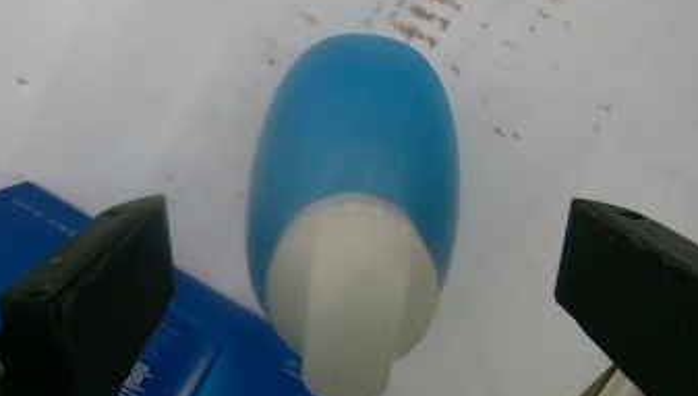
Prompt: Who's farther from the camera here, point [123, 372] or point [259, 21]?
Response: Point [259, 21].

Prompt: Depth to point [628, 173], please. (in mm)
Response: 280 mm.

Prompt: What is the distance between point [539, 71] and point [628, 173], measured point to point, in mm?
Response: 85 mm.

